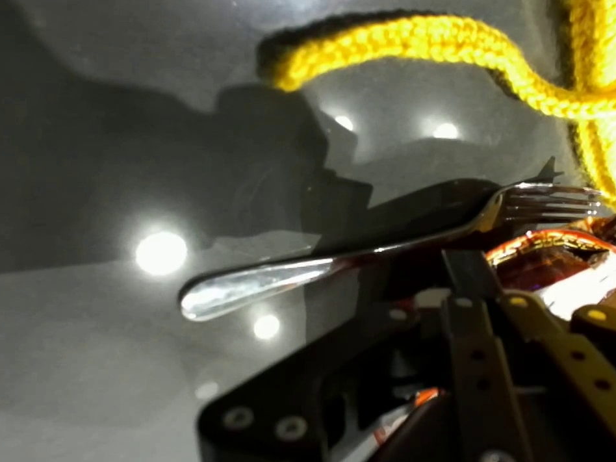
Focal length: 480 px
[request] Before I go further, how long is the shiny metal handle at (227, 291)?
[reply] Taking its longest dimension, the shiny metal handle at (227, 291) measures about 2.1 inches.
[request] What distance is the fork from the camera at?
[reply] The distance between the camera and the fork comes out to 9.2 inches.
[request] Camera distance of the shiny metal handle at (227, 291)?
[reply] The image puts the shiny metal handle at (227, 291) at a depth of 7.3 inches.
